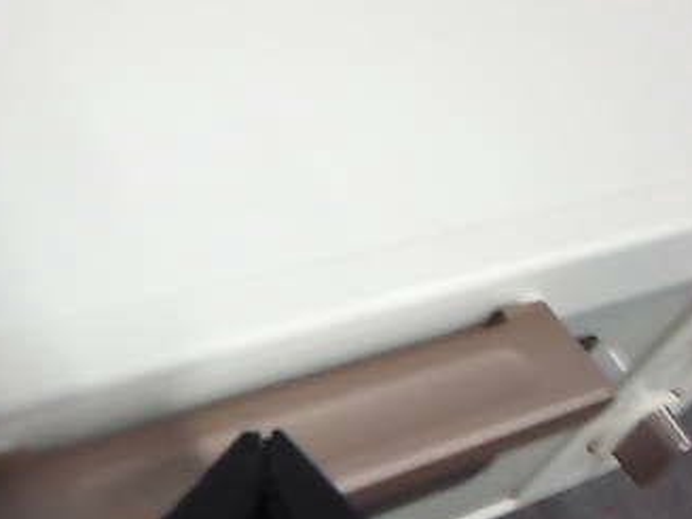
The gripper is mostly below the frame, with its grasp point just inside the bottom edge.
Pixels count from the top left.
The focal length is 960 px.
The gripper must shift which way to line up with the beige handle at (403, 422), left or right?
Right
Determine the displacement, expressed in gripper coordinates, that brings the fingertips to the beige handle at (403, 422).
Right 0.026 m, down 0.020 m and forward 0.056 m
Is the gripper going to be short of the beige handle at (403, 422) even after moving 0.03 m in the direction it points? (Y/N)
Y
